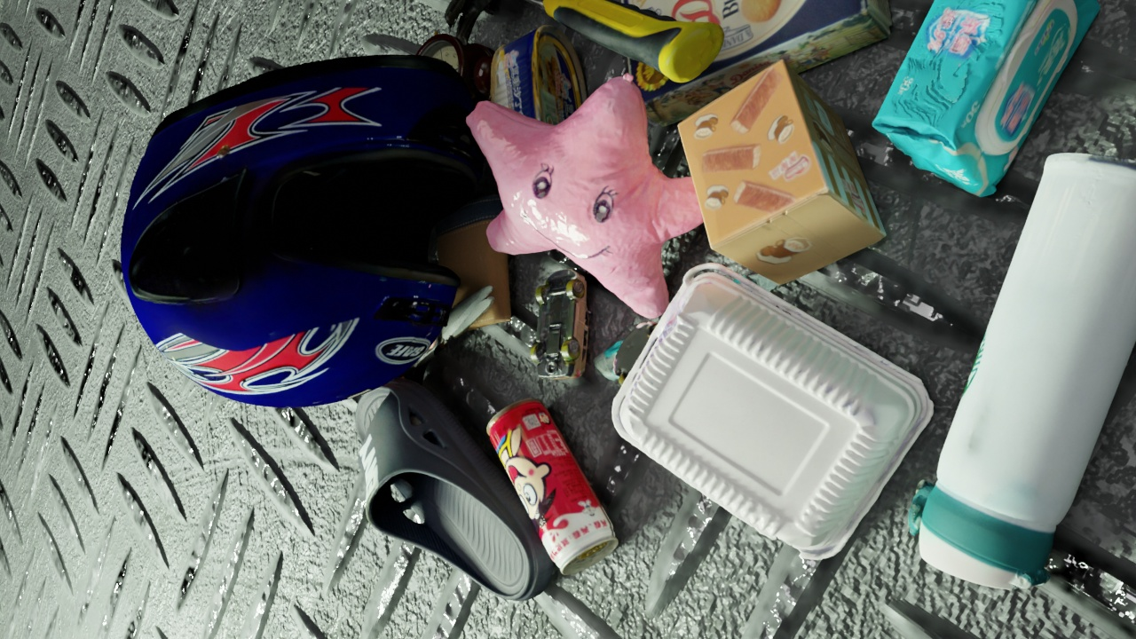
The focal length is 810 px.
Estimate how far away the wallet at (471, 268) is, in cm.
74.2
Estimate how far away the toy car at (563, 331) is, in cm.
66.2
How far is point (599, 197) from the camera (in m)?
0.543
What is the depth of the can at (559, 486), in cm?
64.2
